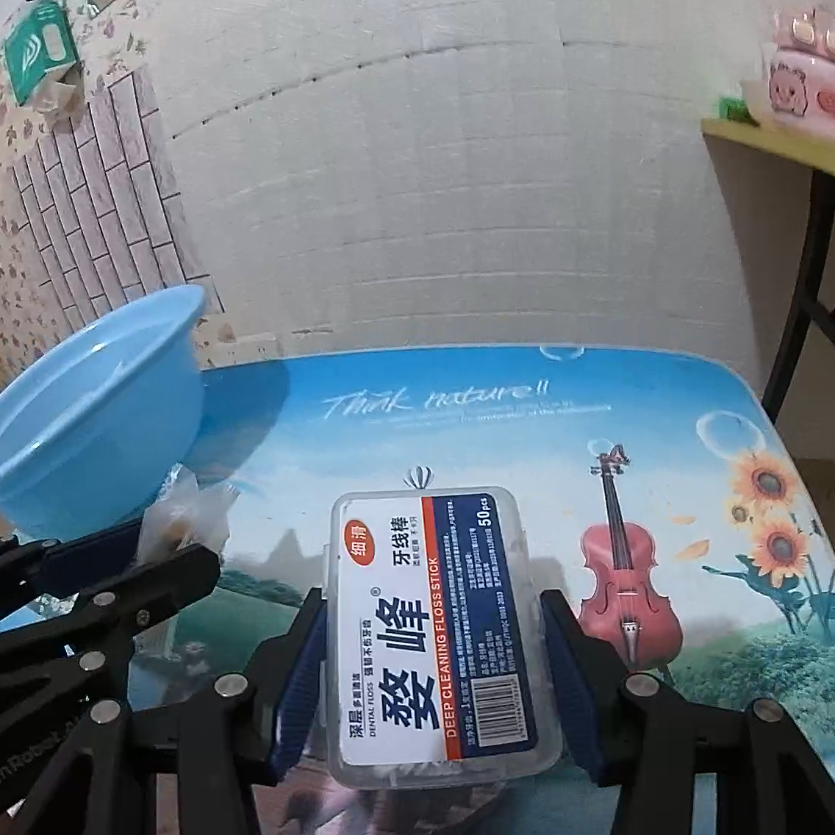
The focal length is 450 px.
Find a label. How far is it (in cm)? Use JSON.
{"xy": [426, 631], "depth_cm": 10.1}
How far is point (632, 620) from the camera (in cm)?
16.7
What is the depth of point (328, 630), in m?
0.102
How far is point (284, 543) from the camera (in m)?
0.222
